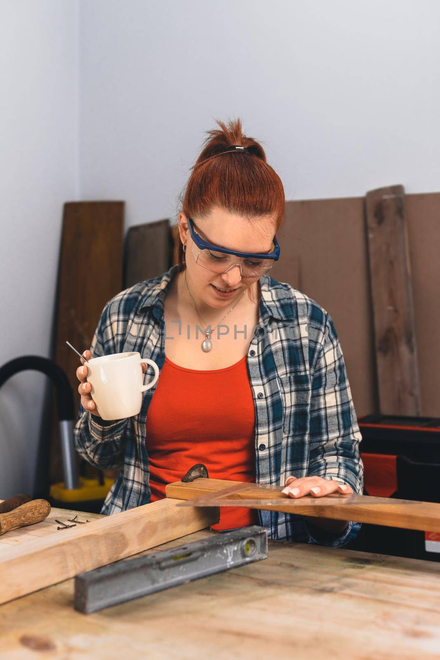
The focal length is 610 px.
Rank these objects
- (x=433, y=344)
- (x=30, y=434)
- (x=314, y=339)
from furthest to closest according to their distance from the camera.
(x=30, y=434) → (x=433, y=344) → (x=314, y=339)

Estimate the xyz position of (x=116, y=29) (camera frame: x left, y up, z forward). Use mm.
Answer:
(481, 1399, 2832)

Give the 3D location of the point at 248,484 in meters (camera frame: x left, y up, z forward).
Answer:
(-0.05, -0.27, 1.05)

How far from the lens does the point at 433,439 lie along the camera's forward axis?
170 cm

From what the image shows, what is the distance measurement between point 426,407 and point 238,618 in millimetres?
1741

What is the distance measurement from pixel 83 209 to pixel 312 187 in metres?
1.08

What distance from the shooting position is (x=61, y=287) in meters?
2.80

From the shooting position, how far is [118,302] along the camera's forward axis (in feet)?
5.17

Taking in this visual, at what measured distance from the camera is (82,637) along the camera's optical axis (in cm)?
63

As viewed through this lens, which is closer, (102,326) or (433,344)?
(102,326)

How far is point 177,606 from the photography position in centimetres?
70

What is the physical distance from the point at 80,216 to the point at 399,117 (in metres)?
1.46

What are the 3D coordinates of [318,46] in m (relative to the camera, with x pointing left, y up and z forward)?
(-0.39, 1.13, 2.42)

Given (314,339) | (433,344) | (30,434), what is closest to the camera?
(314,339)

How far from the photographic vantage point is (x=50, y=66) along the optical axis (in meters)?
2.72

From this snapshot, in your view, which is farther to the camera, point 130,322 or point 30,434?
point 30,434

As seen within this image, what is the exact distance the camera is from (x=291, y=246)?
2.46 meters

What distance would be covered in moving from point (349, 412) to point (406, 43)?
1579 mm

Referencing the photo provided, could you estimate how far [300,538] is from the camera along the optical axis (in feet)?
4.66

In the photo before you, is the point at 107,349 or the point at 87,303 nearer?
the point at 107,349

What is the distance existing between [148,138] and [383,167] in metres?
1.09

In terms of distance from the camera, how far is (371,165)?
7.75 ft

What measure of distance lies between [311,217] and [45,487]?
164 centimetres
